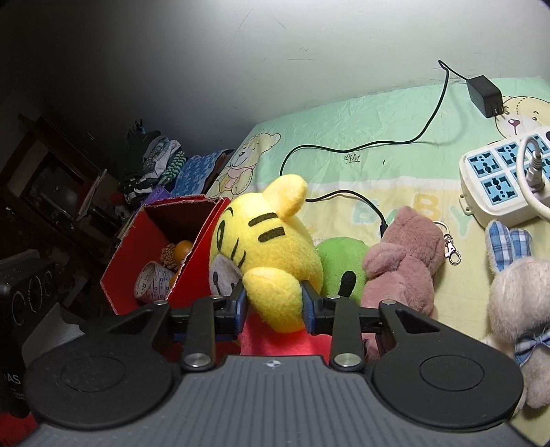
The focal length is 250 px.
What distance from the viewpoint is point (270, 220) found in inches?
5.53

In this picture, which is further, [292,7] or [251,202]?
[292,7]

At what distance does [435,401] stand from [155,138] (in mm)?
1015

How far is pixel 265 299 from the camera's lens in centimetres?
11.9

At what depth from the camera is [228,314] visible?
0.309 feet

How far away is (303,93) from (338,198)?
13.54 inches

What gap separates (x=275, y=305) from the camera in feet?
0.387

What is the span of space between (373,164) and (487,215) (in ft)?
0.659

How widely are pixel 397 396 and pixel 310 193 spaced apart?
379 mm

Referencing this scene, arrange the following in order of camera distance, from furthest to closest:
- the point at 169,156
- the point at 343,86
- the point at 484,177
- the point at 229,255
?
the point at 169,156 > the point at 343,86 > the point at 484,177 > the point at 229,255

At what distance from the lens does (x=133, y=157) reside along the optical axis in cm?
83.8

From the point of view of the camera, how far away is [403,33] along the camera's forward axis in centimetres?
32.3

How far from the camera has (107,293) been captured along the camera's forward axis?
1.230ft

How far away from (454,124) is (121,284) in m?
0.651

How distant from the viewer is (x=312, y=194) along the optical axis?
1.324 feet

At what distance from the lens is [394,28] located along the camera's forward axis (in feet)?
1.060

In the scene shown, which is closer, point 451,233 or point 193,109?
point 451,233

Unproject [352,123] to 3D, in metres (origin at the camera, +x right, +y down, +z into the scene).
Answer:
(0.149, -0.191, 0.453)

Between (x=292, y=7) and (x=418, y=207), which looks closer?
(x=418, y=207)

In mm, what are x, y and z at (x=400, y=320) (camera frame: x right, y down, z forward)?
(44, 34, 78)

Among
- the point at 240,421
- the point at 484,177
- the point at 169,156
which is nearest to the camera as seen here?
the point at 240,421

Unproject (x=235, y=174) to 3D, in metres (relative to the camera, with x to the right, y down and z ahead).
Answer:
(-0.094, -0.115, 0.602)

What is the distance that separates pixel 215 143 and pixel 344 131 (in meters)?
0.608
